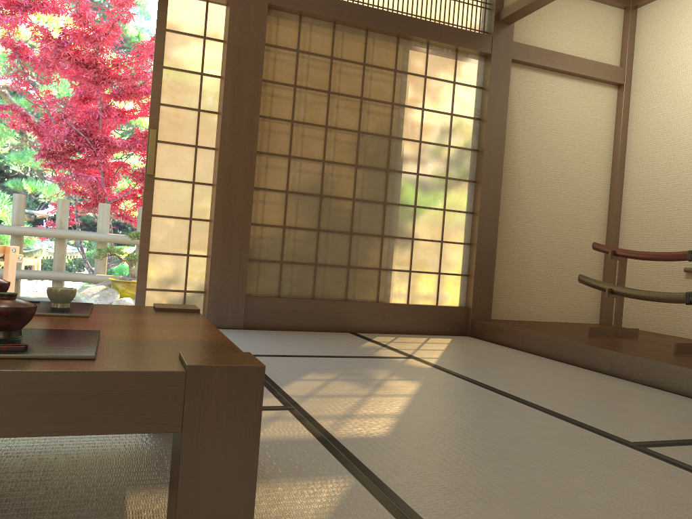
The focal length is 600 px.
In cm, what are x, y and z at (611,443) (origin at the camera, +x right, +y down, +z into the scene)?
(87, 60, 197)

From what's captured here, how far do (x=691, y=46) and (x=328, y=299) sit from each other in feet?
11.3

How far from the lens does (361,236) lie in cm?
447

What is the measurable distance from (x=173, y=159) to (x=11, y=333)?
3.17 m

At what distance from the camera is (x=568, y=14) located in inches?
199

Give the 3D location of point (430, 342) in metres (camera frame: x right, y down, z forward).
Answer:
(0.58, 0.57, 4.14)

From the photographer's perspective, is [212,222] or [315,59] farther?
[315,59]

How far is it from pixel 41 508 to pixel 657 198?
4944mm

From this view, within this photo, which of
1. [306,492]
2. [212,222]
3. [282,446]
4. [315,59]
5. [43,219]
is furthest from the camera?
[43,219]

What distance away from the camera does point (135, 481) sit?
1360mm

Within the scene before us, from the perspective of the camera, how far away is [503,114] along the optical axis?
4.77 metres

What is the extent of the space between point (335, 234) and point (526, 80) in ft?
6.83

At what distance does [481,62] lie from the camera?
4.79 metres

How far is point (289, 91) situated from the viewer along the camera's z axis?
424 cm

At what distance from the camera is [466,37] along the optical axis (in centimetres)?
463

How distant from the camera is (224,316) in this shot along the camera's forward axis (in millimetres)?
4037

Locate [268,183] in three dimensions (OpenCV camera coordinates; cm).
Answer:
(-54, -53, 421)

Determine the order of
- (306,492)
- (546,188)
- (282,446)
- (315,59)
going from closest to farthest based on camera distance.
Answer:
(306,492) < (282,446) < (315,59) < (546,188)

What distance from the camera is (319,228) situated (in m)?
4.35

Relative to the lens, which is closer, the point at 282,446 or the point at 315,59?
the point at 282,446

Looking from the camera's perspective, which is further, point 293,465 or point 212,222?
point 212,222

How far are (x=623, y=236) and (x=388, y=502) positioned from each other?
14.9ft

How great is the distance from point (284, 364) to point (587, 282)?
2.57 m
